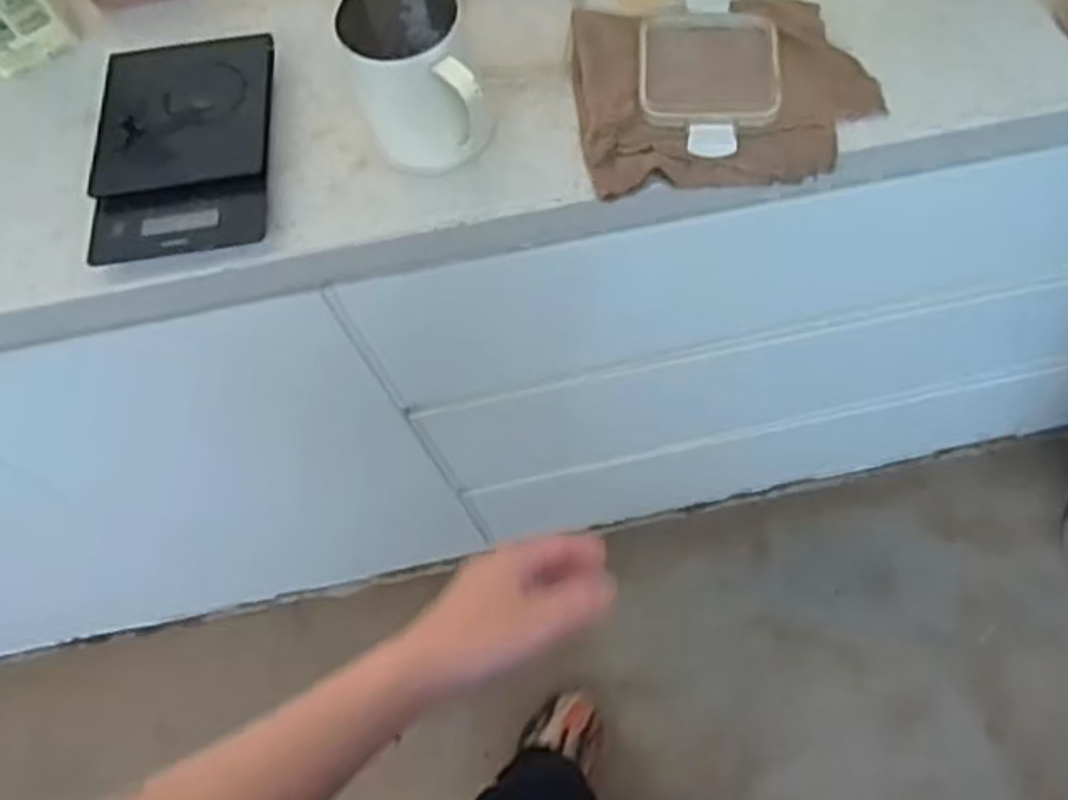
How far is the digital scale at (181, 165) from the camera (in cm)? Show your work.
Opposite edges: (181, 45), (181, 256)
Actual span ≈ 15.4 cm
Span in the image = 256 − 45 = 211 px
Focal length ≈ 940 px
Distance = focal length × actual span / span in the image = 940 × 15.4 / 211 = 68.6 cm
